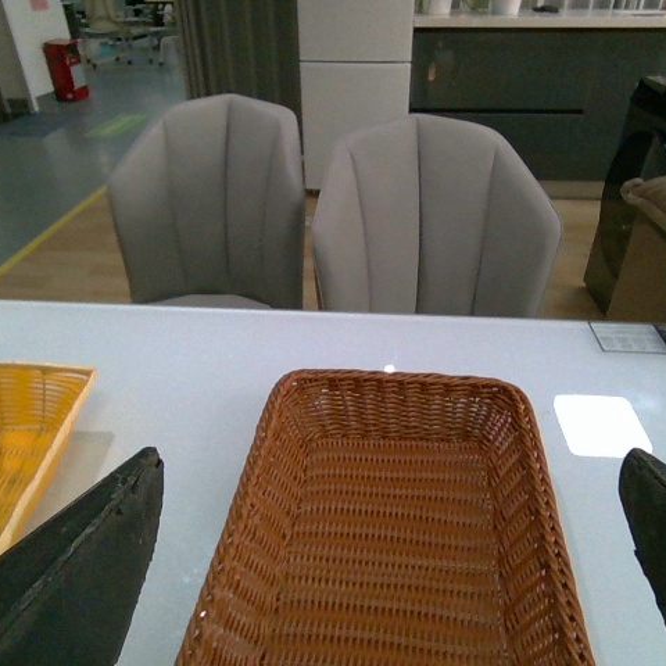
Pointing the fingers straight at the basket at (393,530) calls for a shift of 0.032 metres to the right and 0.312 metres down.
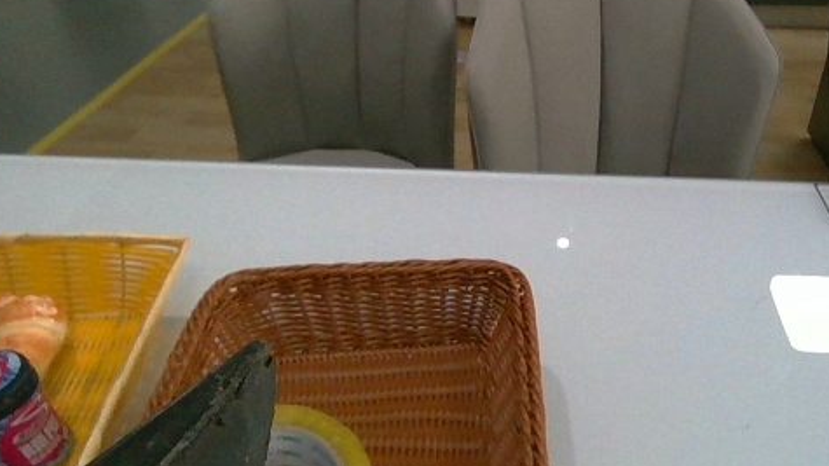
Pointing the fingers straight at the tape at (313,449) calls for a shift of 0.124 metres to the left and 0.267 metres down.
